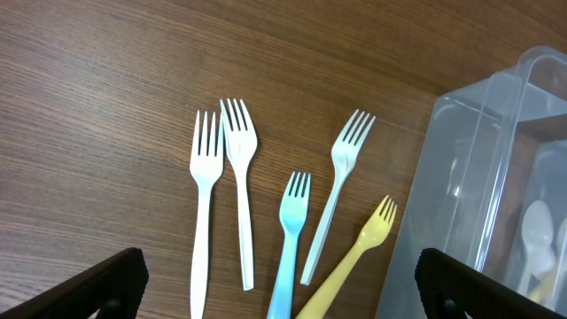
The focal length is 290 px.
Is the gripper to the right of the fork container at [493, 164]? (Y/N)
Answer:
N
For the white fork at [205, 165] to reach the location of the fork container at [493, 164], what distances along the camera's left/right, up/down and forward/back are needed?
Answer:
right by 21.9 centimeters / up by 0.1 centimeters / back by 3.3 centimeters
